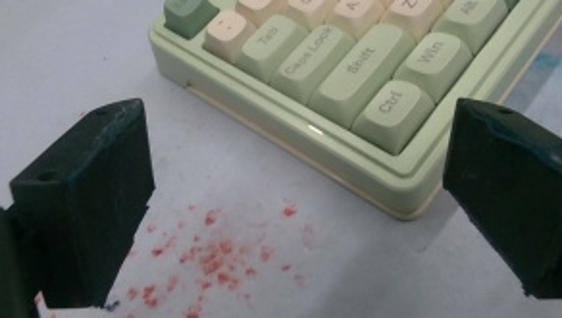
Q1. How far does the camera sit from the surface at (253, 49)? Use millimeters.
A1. 159 mm

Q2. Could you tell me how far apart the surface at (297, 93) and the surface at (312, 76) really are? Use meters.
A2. 0.008 m

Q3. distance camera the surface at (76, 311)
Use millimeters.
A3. 161 mm

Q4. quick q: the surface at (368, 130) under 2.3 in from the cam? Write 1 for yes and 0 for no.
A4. 0

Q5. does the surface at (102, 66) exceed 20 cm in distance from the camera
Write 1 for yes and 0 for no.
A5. 1

